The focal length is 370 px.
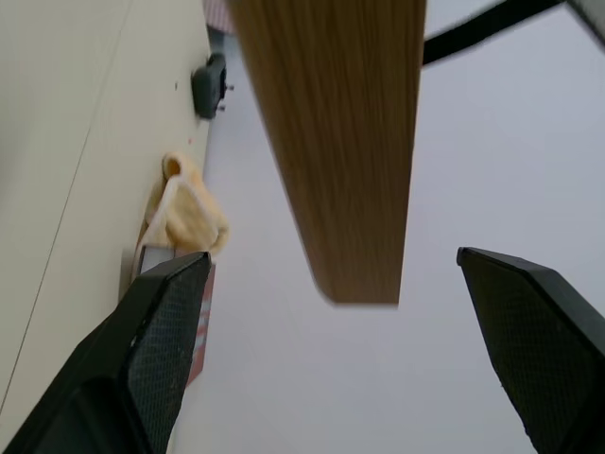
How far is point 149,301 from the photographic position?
70 millimetres

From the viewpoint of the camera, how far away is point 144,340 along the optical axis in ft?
0.207

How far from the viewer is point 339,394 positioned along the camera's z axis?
50.3 cm

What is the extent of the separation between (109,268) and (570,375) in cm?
32.5

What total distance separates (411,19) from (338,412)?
1.690 ft

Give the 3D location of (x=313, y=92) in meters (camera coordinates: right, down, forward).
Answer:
(0.004, -0.032, 0.087)

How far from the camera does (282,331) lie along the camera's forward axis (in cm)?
53.5

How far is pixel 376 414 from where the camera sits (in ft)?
1.615

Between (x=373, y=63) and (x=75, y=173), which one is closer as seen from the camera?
(x=373, y=63)

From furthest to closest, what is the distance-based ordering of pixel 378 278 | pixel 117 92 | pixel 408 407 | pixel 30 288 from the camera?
pixel 408 407
pixel 117 92
pixel 30 288
pixel 378 278

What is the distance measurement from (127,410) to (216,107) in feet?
1.941

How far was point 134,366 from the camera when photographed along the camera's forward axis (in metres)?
0.061

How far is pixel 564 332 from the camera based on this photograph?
0.065m

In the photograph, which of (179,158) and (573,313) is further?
(179,158)

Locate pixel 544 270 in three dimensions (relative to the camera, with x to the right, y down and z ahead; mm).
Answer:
(51, 9, 77)

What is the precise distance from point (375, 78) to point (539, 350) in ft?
0.215

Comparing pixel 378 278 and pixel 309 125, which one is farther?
pixel 378 278

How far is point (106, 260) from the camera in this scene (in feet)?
1.012

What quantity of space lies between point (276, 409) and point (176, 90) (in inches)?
17.47

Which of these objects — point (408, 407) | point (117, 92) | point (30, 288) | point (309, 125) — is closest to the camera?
point (309, 125)

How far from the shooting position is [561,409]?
0.215 ft

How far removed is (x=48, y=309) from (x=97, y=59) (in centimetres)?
18.9

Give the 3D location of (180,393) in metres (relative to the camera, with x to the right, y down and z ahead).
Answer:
(-0.025, 0.036, 0.080)
